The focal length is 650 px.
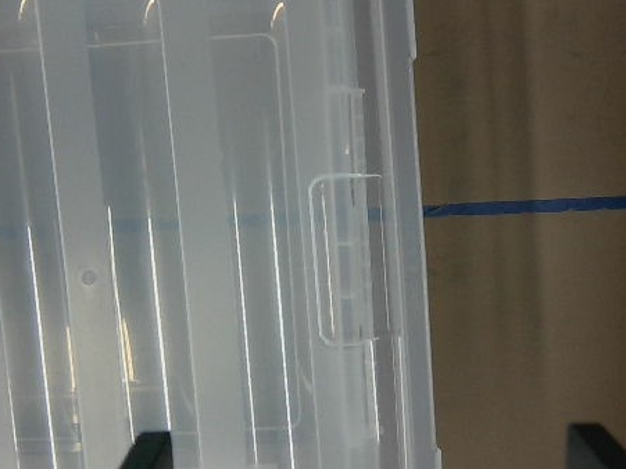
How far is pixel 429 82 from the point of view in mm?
488

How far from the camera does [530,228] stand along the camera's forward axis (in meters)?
0.501

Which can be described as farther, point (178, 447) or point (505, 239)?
point (505, 239)

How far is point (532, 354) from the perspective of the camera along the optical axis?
51.4 cm

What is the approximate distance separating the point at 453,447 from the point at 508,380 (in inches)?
2.76

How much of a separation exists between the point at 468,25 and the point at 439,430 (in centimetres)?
31.8

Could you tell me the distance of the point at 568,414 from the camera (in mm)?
519

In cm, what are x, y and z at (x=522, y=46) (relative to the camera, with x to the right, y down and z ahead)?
(15.9, -14.3, 48.3)

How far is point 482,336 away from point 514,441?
0.091 m

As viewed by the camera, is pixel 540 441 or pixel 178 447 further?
pixel 540 441

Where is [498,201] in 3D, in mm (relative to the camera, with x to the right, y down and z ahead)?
(144, -25, 499)

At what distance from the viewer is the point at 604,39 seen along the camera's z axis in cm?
48.1

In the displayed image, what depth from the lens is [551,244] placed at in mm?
502

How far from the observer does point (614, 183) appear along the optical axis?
1.623 feet

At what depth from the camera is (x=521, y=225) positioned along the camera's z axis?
1.643 ft

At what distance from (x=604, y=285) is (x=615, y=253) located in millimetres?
26

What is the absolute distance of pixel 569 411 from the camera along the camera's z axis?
519 millimetres

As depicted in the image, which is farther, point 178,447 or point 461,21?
point 461,21

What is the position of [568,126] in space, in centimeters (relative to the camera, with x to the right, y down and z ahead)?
(19.5, -8.2, 49.0)

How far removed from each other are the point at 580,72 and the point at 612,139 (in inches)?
2.23

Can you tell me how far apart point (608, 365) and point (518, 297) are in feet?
0.298
